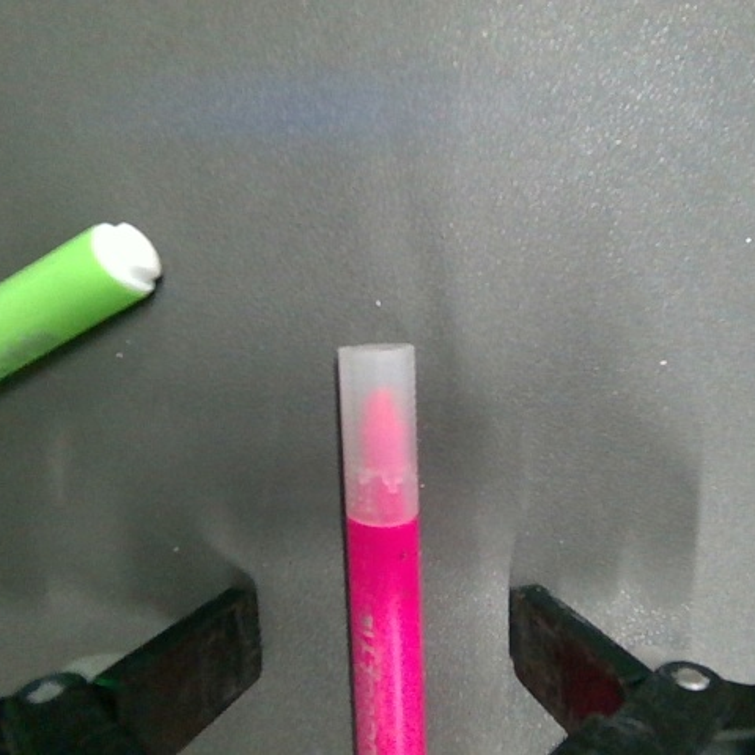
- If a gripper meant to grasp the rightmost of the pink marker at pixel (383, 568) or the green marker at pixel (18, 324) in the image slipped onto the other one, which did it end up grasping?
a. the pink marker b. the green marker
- b
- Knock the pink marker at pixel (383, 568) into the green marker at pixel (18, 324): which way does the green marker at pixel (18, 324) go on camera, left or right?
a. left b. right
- a
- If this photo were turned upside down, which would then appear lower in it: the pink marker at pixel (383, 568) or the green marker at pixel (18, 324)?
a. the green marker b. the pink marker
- a
